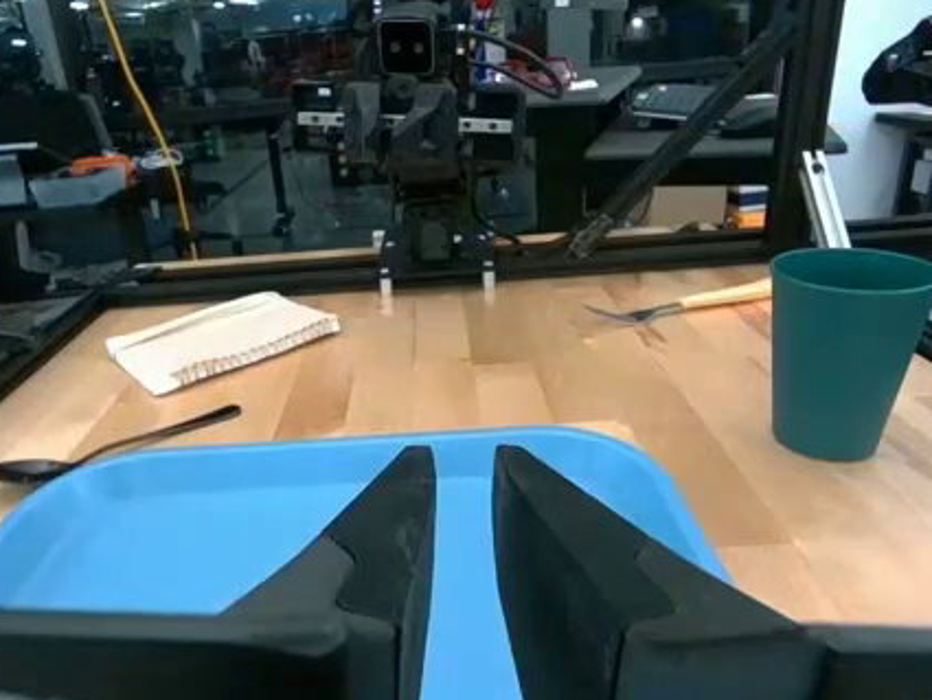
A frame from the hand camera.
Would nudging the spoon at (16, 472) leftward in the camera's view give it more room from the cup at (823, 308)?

Yes

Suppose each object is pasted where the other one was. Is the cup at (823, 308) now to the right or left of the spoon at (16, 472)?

Left

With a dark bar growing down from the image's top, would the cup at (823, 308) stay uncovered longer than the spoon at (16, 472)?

No

